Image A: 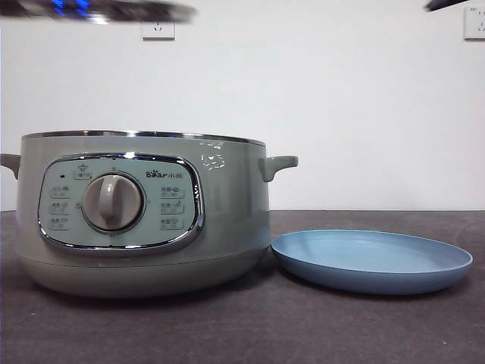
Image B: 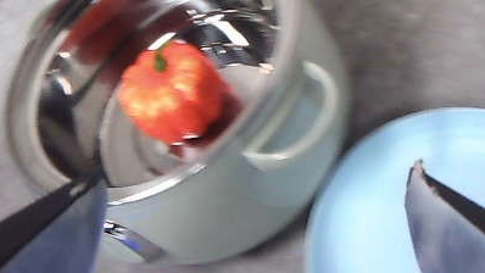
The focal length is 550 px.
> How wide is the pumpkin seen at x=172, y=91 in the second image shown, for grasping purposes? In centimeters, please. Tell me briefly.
Around 8.0cm, I'd say.
